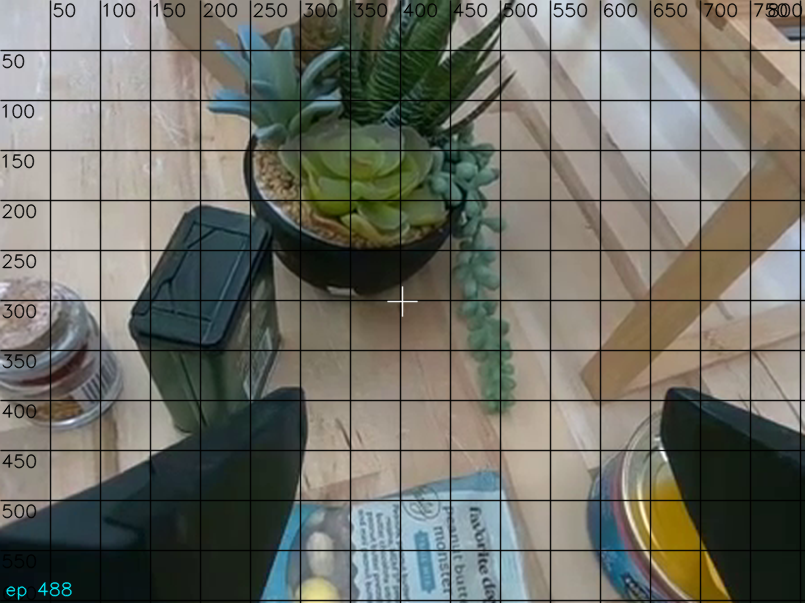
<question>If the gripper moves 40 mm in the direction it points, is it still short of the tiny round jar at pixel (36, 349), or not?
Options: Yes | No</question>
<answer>Yes</answer>
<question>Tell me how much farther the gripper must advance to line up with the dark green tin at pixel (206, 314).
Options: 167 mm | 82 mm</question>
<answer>82 mm</answer>
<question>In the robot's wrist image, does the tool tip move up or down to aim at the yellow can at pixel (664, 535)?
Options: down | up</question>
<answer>down</answer>
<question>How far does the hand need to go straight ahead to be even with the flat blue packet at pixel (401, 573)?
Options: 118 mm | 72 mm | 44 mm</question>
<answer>72 mm</answer>
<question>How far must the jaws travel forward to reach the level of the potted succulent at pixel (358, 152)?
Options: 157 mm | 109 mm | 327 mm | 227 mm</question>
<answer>157 mm</answer>
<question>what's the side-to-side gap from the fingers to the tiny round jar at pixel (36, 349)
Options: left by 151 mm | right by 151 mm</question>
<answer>left by 151 mm</answer>
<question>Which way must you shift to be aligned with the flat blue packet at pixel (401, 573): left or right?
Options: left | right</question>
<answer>left</answer>
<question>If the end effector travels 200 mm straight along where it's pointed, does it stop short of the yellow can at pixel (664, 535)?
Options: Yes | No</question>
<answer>No</answer>
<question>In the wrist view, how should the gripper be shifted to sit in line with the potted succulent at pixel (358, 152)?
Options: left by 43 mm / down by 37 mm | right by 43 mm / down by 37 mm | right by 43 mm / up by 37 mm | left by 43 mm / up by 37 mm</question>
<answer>left by 43 mm / up by 37 mm</answer>
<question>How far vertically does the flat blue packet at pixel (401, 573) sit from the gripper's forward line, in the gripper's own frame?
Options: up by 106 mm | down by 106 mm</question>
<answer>down by 106 mm</answer>
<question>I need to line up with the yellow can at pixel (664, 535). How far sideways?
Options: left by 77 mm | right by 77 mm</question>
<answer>right by 77 mm</answer>
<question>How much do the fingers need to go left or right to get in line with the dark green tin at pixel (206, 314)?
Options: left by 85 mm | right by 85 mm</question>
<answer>left by 85 mm</answer>
